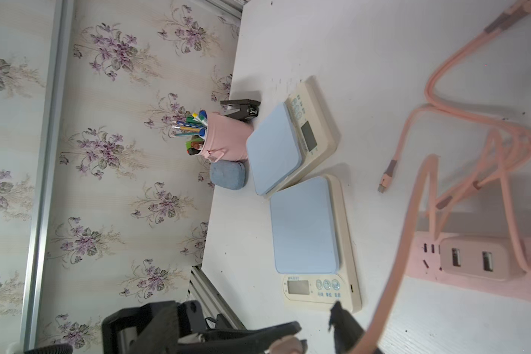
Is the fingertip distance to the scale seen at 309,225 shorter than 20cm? no
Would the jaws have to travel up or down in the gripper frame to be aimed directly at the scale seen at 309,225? down
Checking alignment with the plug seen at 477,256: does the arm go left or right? right
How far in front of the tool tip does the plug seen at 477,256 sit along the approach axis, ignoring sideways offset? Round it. ~9cm
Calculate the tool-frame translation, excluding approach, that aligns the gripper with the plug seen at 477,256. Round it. right 18cm and down 5cm
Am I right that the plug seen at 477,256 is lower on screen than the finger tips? no
